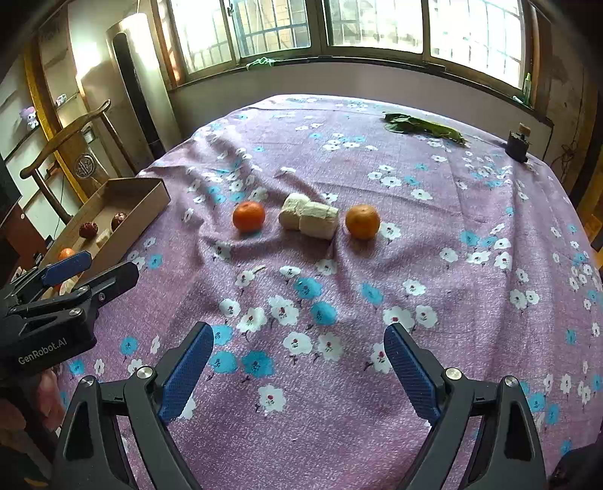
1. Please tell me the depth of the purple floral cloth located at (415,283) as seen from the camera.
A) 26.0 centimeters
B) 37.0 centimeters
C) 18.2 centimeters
C)
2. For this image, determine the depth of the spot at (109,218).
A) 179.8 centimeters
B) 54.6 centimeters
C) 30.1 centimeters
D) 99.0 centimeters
C)
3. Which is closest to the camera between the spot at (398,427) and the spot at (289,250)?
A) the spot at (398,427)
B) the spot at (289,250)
A)
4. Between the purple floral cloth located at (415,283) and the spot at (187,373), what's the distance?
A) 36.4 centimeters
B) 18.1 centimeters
B)
